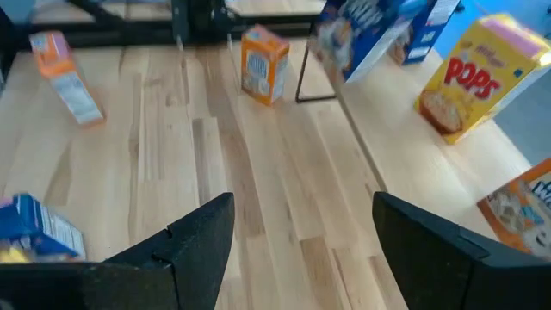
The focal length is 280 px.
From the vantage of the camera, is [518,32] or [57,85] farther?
[57,85]

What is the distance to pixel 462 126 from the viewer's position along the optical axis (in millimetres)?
316

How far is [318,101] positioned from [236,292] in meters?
0.379

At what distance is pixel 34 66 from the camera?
20.91 inches

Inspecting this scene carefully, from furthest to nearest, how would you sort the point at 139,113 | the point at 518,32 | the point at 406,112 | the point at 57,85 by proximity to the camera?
the point at 139,113, the point at 57,85, the point at 406,112, the point at 518,32

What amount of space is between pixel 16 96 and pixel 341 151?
0.583 meters

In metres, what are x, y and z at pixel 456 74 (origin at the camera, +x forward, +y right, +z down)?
(0.304, 0.193, -0.089)

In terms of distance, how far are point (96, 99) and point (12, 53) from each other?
0.218 metres

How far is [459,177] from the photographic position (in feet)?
1.028

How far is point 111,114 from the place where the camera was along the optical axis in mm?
491

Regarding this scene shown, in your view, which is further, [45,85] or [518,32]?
[45,85]

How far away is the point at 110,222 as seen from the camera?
1.271 ft

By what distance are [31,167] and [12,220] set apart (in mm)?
211

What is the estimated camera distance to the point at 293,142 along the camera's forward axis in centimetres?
50.1

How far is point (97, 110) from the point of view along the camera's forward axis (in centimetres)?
46.1

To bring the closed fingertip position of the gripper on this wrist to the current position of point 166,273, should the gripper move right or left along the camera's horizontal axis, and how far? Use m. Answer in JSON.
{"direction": "left", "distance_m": 0.034}

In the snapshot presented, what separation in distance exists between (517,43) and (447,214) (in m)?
0.172

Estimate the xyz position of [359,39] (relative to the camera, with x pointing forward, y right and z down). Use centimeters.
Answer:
(28.8, 8.2, -12.1)

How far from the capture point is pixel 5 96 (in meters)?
0.485

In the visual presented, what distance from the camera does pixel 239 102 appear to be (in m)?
0.540

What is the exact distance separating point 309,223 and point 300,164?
0.345 feet

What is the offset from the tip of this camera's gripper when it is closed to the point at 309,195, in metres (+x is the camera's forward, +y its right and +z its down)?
(0.337, 0.035, 0.045)

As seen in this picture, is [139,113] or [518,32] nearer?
[518,32]

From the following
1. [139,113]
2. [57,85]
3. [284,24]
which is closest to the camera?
[57,85]

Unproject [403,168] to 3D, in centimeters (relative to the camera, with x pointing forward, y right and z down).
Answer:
(31.3, 13.8, 1.4)

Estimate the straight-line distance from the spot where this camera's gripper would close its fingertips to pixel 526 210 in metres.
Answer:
0.250

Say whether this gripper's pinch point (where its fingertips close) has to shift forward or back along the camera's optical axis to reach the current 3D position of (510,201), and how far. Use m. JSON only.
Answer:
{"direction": "forward", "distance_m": 0.149}
